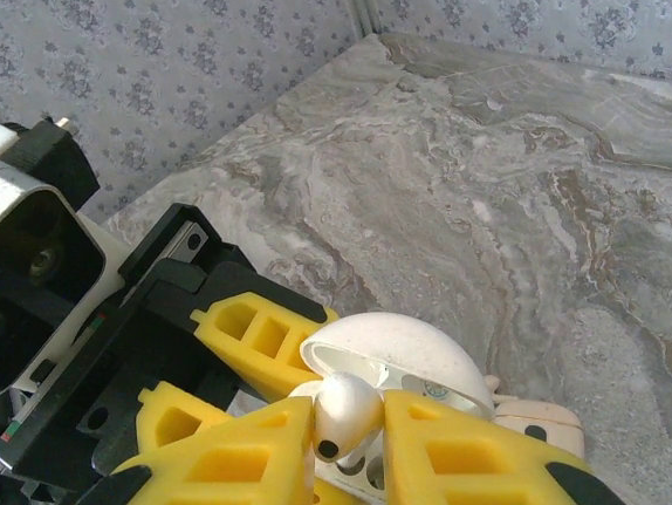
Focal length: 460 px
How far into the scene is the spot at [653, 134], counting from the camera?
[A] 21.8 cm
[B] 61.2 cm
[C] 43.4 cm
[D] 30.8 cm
C
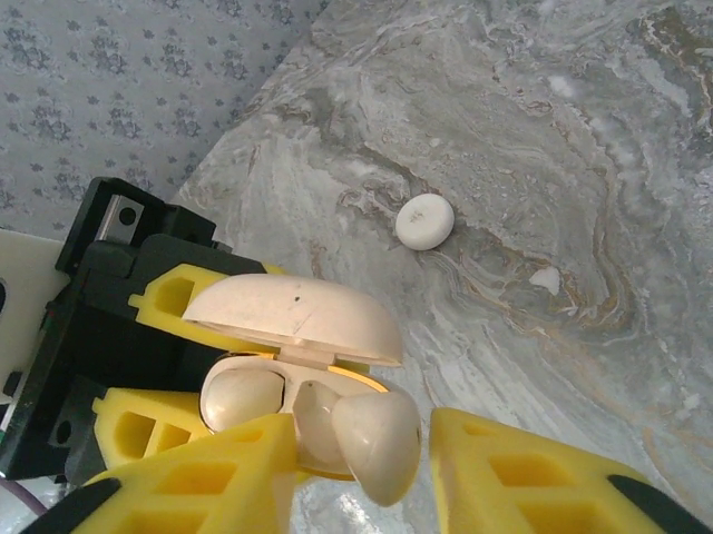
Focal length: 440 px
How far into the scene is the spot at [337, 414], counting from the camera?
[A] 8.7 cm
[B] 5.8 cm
A
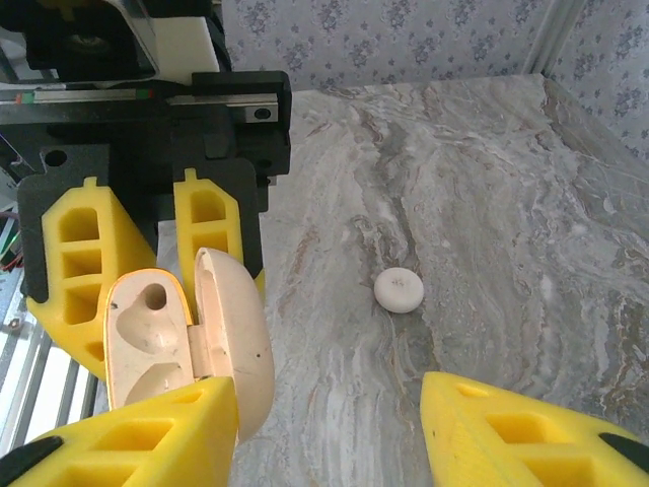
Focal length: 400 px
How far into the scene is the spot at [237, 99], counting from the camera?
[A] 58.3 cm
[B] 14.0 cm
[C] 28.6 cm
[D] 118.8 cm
B
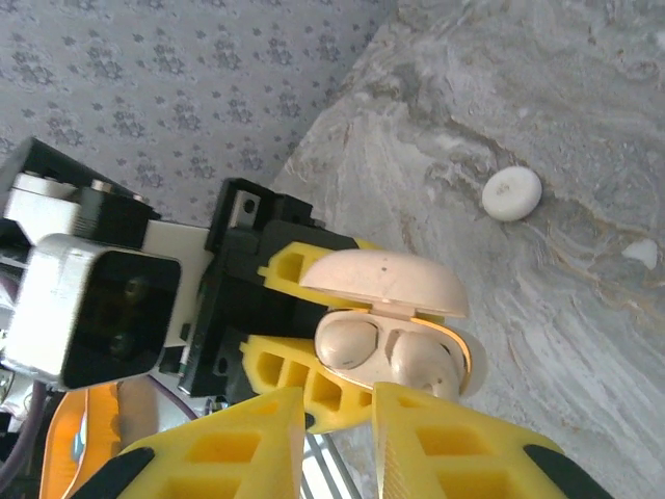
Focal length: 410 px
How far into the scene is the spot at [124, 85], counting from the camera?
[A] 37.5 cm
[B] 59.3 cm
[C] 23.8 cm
B
